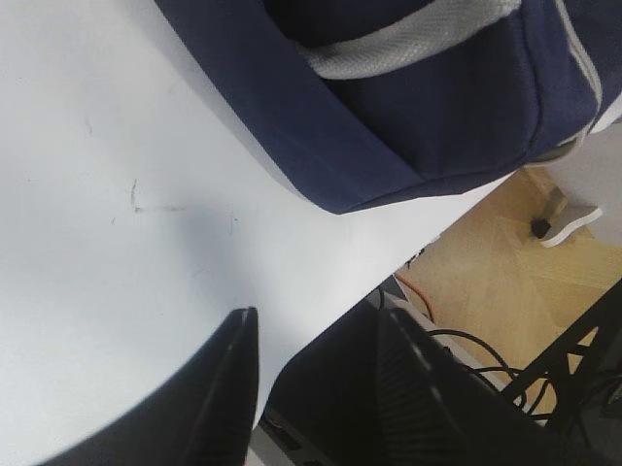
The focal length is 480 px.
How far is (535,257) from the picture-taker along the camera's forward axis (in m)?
1.545

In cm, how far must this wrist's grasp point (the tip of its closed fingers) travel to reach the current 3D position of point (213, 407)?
4.9

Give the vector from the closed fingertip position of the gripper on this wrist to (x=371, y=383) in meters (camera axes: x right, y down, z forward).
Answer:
(0.093, 0.228, 0.635)

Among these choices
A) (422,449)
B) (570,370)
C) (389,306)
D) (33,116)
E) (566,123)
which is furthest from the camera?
(389,306)

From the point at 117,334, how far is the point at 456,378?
0.264 m

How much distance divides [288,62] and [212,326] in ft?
0.603

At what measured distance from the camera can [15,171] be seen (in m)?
0.279

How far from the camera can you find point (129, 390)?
0.306m

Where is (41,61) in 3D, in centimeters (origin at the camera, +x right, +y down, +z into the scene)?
(-15.8, -9.1, 28.4)

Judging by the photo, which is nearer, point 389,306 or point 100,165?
point 100,165

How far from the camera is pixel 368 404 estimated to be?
73.7cm

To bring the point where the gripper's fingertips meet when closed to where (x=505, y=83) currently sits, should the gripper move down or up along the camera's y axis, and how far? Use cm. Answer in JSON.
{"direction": "up", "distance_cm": 8.3}

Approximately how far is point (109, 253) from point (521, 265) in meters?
1.462

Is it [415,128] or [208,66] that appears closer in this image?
[415,128]

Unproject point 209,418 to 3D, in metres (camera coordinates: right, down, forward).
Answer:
(-0.015, 0.030, 0.072)

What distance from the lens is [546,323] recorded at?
156.8 cm

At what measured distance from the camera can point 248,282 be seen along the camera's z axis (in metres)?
0.330

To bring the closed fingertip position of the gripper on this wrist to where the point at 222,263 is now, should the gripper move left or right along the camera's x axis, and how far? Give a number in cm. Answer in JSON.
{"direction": "left", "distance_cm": 6.3}

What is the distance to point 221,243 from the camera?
32.2cm

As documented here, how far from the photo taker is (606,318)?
0.554 metres

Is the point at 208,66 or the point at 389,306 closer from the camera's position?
the point at 208,66

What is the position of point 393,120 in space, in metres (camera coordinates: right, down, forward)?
(0.038, -0.044, 0.221)

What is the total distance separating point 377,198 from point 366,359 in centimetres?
55.7

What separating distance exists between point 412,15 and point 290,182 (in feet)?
0.576

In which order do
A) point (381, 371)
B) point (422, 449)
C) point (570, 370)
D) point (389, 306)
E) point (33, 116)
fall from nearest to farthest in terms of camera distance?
1. point (422, 449)
2. point (381, 371)
3. point (33, 116)
4. point (570, 370)
5. point (389, 306)

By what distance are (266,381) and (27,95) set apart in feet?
0.770

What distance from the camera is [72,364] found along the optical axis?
0.293m
